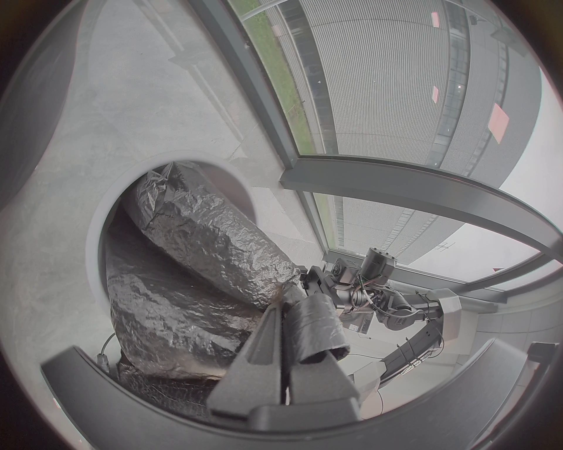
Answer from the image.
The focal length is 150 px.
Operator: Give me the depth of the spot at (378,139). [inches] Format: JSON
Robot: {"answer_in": 17.6}
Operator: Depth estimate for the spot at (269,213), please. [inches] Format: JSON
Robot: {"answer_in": 26.7}
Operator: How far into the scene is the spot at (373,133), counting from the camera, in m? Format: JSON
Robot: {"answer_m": 0.437}
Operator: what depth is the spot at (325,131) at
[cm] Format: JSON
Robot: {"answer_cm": 52.4}
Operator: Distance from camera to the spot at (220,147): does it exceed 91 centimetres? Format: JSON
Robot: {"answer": false}
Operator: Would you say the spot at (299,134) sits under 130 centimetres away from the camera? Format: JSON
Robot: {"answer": true}
